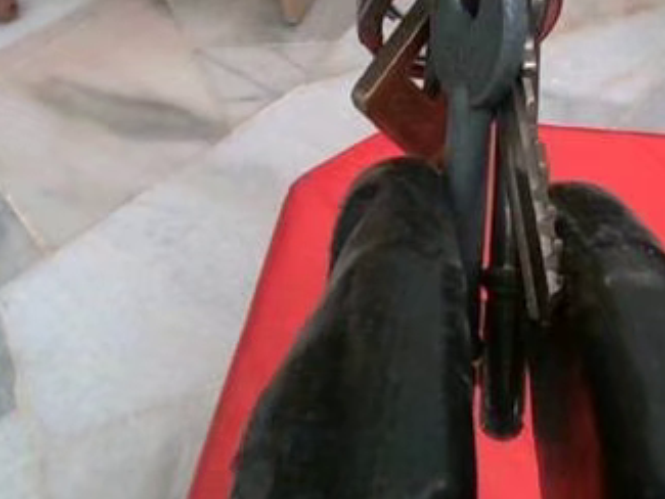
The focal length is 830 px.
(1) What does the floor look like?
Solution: The floor is pale, marble-like stone with grey and beige patches.
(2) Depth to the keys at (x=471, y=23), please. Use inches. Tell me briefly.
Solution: The depth of the keys at (x=471, y=23) is 3.5 inches.
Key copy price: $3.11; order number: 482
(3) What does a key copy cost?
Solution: A key copy costs $3.11.
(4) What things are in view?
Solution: A bunch of keys, two black gripper fingers, a flat red surface and a pale stone floor are in view.
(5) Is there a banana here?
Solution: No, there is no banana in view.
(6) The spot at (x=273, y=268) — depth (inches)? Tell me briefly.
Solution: The depth of the spot at (x=273, y=268) is 10.5 inches.
